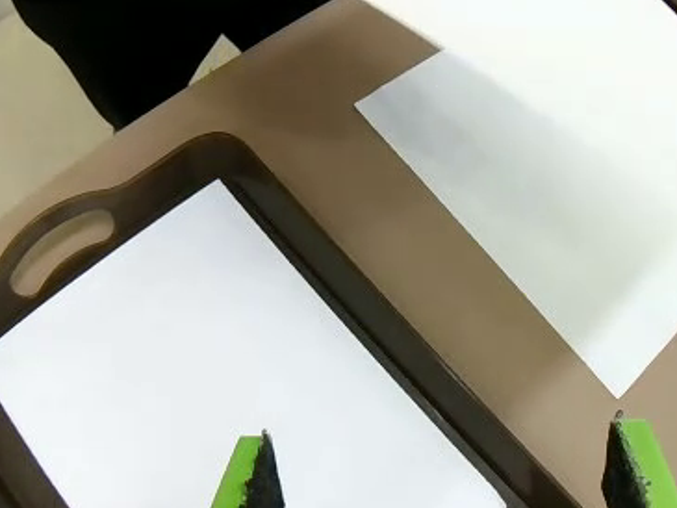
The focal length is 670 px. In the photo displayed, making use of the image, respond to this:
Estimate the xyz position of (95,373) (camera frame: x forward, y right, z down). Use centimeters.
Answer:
(41.1, -15.9, 7.6)

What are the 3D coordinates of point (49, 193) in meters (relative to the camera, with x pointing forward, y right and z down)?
(0.447, -0.207, -0.043)

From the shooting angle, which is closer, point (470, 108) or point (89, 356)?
point (89, 356)

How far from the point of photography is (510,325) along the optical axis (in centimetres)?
45.4

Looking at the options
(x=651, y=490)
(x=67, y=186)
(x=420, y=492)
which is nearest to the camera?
(x=651, y=490)

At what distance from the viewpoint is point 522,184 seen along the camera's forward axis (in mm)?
497

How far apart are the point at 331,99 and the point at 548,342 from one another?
0.801 ft

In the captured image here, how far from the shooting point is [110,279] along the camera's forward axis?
1.427ft

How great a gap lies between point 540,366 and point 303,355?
16.5 centimetres

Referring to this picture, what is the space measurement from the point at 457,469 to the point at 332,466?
81 mm

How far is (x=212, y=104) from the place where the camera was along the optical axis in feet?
1.613

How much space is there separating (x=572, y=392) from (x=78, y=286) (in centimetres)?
34.8

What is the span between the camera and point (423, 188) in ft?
1.593

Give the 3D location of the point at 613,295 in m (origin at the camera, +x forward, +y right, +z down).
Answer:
(0.471, 0.206, 0.031)

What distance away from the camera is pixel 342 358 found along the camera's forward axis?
43.1cm

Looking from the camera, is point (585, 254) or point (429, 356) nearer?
point (429, 356)

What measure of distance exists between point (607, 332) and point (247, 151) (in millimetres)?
290

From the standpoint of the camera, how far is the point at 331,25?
1.746ft

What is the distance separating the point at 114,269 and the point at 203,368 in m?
0.091

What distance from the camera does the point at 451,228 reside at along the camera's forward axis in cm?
47.6

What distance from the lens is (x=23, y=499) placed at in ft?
1.236

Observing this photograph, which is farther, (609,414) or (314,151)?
(314,151)

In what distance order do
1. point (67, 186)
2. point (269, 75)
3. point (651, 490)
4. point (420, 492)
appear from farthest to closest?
point (269, 75) > point (67, 186) > point (420, 492) > point (651, 490)
